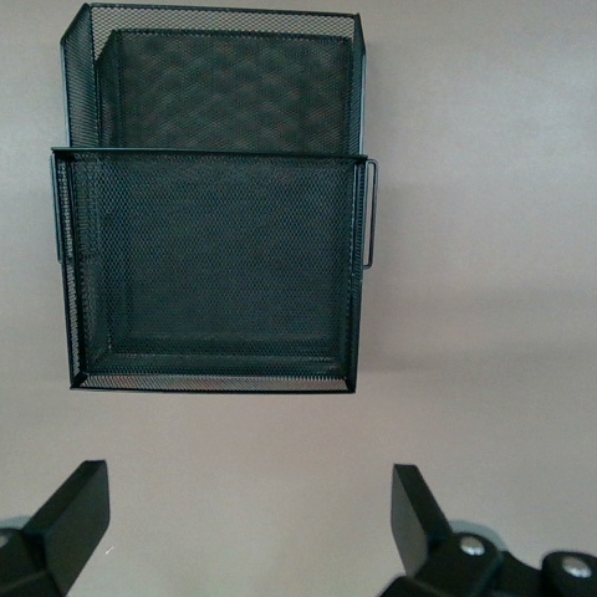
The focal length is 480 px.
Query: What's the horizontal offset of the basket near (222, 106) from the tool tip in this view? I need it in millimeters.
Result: left 54 millimeters
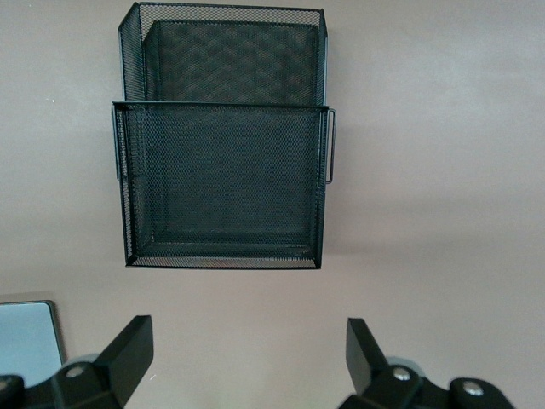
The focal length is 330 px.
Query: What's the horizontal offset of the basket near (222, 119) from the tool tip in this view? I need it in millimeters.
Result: left 52 millimeters
